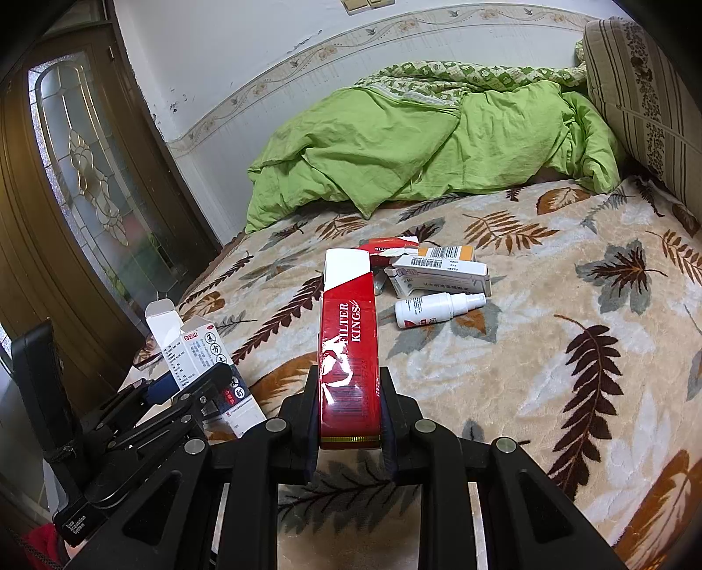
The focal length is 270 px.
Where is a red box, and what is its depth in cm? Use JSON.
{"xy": [347, 355], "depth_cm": 10.5}
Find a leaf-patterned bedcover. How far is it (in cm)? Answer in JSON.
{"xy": [571, 382], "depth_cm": 15.3}
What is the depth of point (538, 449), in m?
0.131
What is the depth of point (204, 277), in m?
0.717
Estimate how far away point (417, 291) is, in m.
0.328
